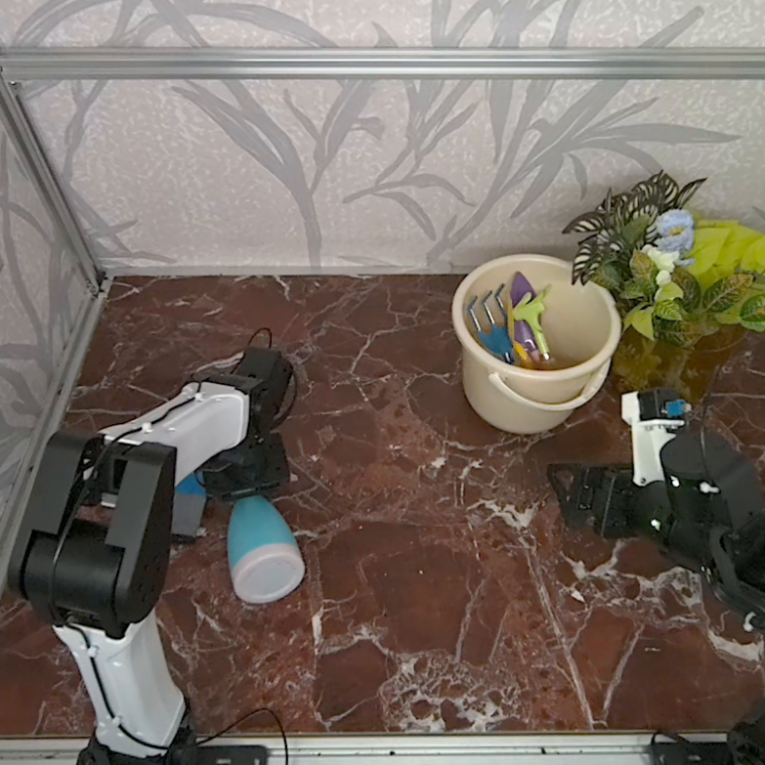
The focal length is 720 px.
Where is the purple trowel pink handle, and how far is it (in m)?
(521, 288), 1.014 m
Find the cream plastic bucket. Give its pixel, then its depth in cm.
(537, 335), 101.2 cm
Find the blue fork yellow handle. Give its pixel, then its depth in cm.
(494, 337), 100.7 cm
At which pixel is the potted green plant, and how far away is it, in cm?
(680, 280), 91.6 cm
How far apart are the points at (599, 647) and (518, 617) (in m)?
0.10
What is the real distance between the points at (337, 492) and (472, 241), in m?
0.50
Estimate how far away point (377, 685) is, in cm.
81.7
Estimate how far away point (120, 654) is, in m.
0.54
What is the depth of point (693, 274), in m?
0.94
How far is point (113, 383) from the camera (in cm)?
109.1
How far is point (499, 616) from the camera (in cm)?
86.5
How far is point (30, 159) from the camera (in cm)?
105.1
